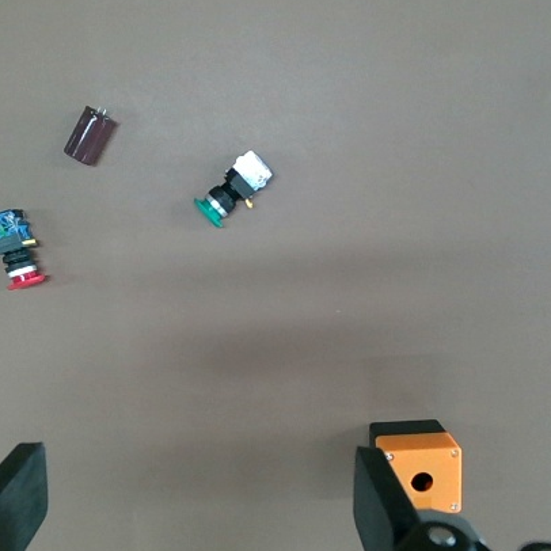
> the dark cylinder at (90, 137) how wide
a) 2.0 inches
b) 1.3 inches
b
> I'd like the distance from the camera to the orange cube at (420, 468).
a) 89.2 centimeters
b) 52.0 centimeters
b
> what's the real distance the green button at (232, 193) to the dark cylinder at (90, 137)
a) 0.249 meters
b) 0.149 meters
b
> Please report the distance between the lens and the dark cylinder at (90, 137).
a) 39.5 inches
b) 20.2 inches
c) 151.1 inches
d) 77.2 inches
b
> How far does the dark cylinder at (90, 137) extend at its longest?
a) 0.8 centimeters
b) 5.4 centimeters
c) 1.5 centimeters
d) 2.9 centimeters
b
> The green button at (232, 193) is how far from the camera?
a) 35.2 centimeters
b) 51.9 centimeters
b
